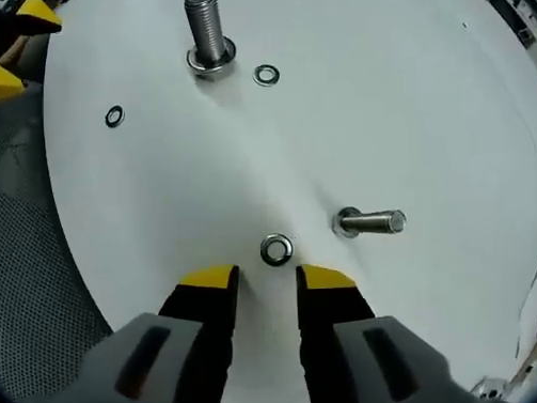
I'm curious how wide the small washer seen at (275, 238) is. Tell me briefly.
The small washer seen at (275, 238) has a width of 0.020 metres.
